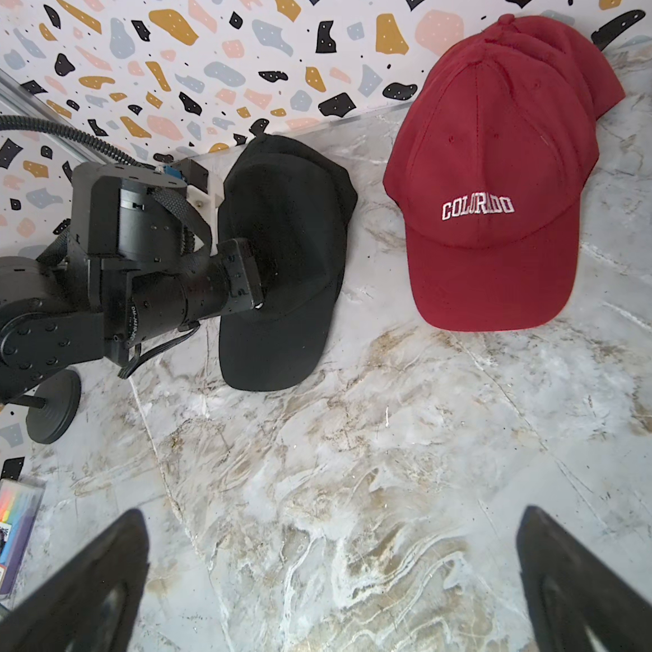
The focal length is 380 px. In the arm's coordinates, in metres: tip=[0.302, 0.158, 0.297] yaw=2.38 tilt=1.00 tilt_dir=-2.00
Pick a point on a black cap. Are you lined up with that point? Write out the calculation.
Black cap: at (287, 207)
Where the gripper would land, going straight down: (482, 519)
Gap right in the picture: about -0.165 m
Gap up in the picture: about 0.312 m
Picture right, in the arm's axes = (cos(yaw), sin(yaw)) = (cos(2.38), sin(2.38)) = (-0.724, 0.690)
Picture up, in the arm's axes = (-sin(yaw), cos(yaw)) = (-0.690, -0.724)
Move = gap right * picture right + gap up * picture up = -0.165 * (-0.724, 0.690) + 0.312 * (-0.690, -0.724) = (-0.096, -0.340) m
New position = tip + move = (0.302, 0.158) + (-0.096, -0.340) = (0.206, -0.182) m
Length of the move = sqrt((-0.096)^2 + (-0.340)^2) = 0.353 m
Lined up (within 0.02 m)? 0.353 >= 0.02, so no
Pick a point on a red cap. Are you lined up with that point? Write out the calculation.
Red cap: at (496, 151)
Where the gripper would land, going straight down: (482, 519)
Gap right in the picture: about 0.067 m
Gap up in the picture: about 0.278 m
Picture right, in the arm's axes = (cos(yaw), sin(yaw)) = (cos(2.38), sin(2.38)) = (-0.724, 0.690)
Picture up, in the arm's axes = (-sin(yaw), cos(yaw)) = (-0.690, -0.724)
Move = gap right * picture right + gap up * picture up = 0.067 * (-0.724, 0.690) + 0.278 * (-0.690, -0.724) = (-0.240, -0.155) m
New position = tip + move = (0.302, 0.158) + (-0.240, -0.155) = (0.062, 0.003) m
Length of the move = sqrt((-0.240)^2 + (-0.155)^2) = 0.286 m
Lined up (within 0.02 m)? 0.286 >= 0.02, so no
